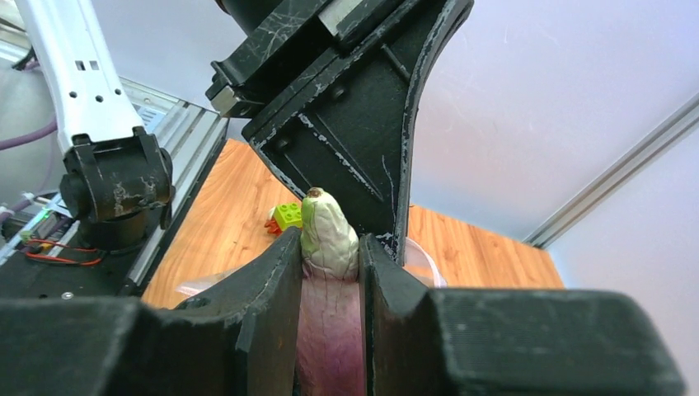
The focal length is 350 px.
far object the surface at (654, 314) vs the purple eggplant @ (330, 330) = The surface at (654, 314).
the surface at (215, 96) camera depth = 120 millimetres.
distant one of the surface at (462, 238), the surface at (101, 130) = The surface at (462, 238).
larger camera distance the surface at (632, 64) or the surface at (306, 73) = The surface at (632, 64).
the surface at (161, 78) depth = 610 millimetres.
dist the purple eggplant @ (330, 330) to the surface at (462, 238) = 595 millimetres.
